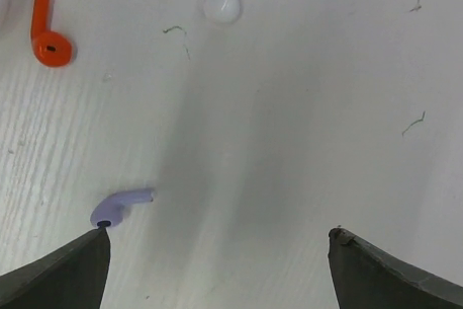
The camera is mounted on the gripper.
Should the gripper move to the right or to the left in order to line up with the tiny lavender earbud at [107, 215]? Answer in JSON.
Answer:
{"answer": "left"}
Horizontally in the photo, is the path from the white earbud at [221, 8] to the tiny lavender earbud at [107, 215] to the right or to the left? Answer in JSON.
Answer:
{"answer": "left"}
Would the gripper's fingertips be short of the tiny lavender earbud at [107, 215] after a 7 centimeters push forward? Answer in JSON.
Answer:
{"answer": false}
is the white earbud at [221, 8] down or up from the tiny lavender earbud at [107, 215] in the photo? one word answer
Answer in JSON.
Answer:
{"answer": "up"}
